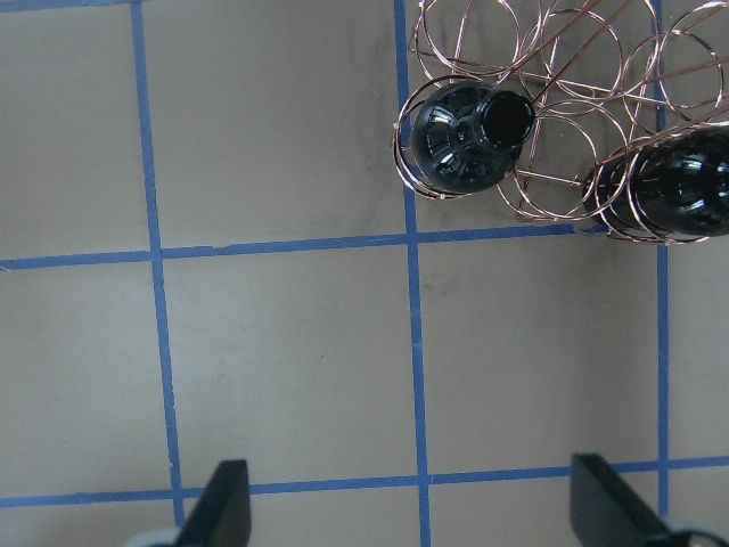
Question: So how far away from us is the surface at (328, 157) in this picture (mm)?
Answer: Approx. 501 millimeters.

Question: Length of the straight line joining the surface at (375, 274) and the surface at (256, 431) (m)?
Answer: Approx. 0.196 meters.

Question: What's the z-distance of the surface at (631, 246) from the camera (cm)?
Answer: Approx. 50.7 centimeters.

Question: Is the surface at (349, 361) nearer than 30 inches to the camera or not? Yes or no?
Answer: Yes.

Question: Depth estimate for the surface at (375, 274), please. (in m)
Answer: Approx. 0.511 meters.

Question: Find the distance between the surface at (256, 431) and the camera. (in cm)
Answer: Approx. 52.6 centimeters.

